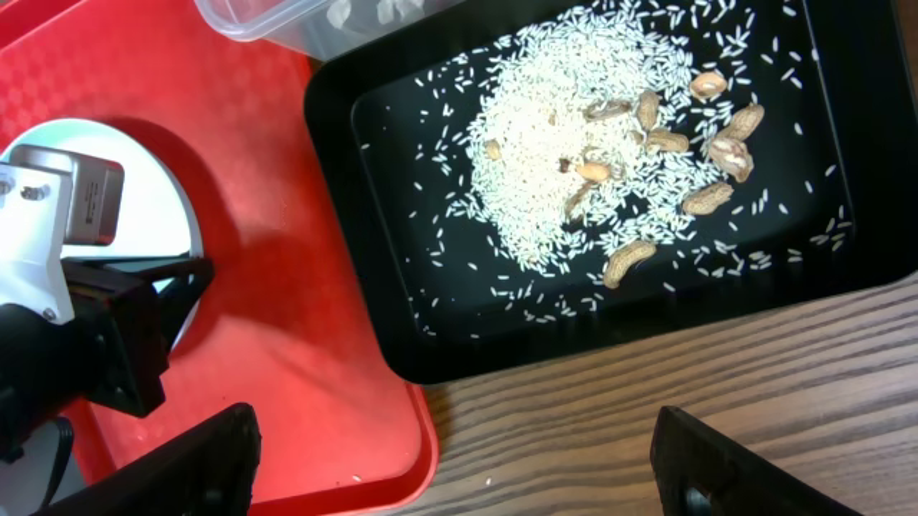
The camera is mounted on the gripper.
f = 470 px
From the viewpoint of this photo, the black tray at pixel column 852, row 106 is 22.2 centimetres away.
In the photo, the black tray is found to the right of the gripper.
